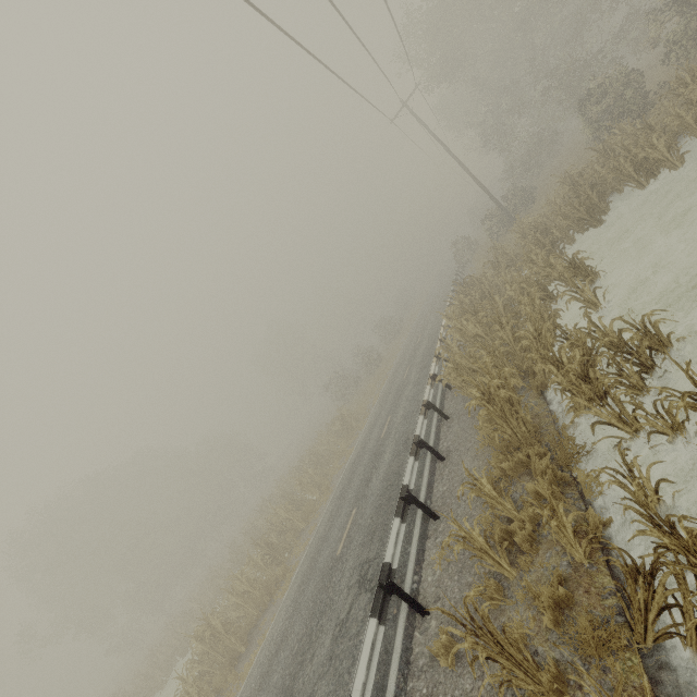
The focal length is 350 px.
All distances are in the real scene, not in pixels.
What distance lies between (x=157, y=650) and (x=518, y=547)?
2887 cm

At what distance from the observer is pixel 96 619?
104 ft

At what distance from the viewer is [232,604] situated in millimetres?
15344

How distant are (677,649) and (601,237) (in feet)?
41.9

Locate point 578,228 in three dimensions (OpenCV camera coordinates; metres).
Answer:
(8.86, -4.63, 13.41)

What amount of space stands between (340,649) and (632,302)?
1036 cm

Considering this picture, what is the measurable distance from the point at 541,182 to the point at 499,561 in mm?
33534

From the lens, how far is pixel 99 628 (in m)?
32.2

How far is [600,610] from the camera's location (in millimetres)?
3900

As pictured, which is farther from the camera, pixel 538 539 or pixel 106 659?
pixel 106 659

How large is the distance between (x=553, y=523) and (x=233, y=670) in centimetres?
1239

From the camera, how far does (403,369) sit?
75.3ft

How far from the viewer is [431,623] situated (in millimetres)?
5723

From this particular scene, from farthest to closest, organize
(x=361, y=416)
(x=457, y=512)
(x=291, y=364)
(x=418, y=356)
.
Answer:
(x=291, y=364) → (x=361, y=416) → (x=418, y=356) → (x=457, y=512)

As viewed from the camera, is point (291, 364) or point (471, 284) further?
point (291, 364)

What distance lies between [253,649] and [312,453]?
12743mm

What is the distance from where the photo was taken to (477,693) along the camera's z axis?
4312mm

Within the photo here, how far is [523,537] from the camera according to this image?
203 inches

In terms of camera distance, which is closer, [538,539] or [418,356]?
[538,539]

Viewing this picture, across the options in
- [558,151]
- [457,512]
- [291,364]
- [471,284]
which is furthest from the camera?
[291,364]

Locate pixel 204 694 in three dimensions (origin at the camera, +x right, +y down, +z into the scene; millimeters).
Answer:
(-4532, 10860, 10945)

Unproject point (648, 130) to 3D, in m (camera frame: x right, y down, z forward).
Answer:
(9.85, -7.17, 11.44)
